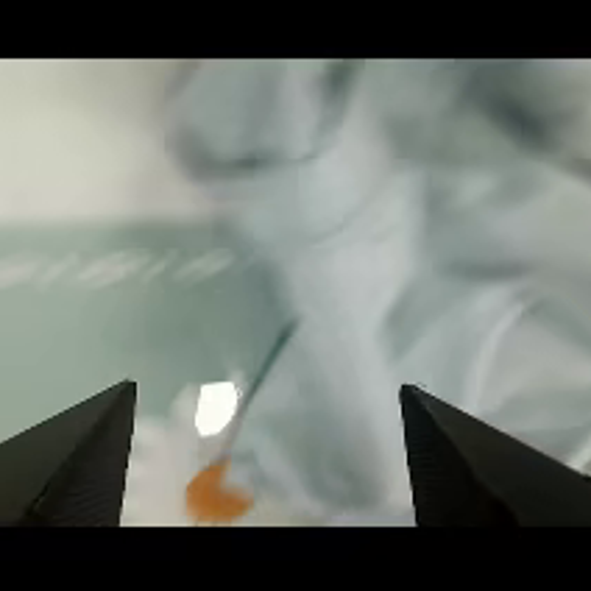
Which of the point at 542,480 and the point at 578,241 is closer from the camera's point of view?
the point at 542,480

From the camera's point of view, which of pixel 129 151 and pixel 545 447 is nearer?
pixel 129 151

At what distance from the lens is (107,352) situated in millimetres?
249

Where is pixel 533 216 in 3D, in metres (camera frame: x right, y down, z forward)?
(0.120, -0.040, 0.340)

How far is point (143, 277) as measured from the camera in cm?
24.7

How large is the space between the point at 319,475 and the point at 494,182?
0.16 metres

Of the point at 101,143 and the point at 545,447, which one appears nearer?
the point at 101,143

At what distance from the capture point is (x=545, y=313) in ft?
1.22

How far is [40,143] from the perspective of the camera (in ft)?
0.70

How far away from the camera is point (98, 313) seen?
0.795 feet

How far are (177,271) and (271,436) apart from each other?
96 mm

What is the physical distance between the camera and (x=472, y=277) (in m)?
0.33

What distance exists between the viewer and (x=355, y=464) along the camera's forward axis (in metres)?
0.34

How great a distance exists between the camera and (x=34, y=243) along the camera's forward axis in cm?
22.3

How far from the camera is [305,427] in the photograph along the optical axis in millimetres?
313

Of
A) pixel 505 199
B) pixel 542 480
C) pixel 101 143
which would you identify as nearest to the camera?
pixel 542 480

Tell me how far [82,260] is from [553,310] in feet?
0.85

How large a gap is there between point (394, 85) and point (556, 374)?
0.698 ft

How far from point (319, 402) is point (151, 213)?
0.12 meters

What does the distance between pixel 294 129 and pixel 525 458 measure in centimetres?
19.2

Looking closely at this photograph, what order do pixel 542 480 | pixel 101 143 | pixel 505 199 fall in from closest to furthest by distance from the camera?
1. pixel 542 480
2. pixel 101 143
3. pixel 505 199

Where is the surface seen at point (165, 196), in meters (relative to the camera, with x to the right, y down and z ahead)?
(-0.047, -0.036, 0.241)

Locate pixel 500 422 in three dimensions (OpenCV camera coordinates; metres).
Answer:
(0.118, 0.073, 0.387)
